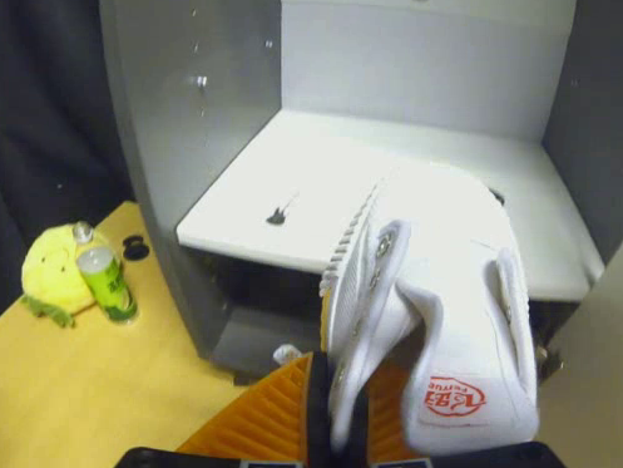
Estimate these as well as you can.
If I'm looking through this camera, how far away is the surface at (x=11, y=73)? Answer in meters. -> 0.667
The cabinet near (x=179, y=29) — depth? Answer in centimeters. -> 24.2
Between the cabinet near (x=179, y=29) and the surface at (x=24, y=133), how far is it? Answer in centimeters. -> 80.0
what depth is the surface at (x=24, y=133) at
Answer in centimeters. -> 77.4
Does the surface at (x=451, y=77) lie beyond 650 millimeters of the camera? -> nope
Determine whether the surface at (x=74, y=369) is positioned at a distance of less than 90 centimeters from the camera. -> yep
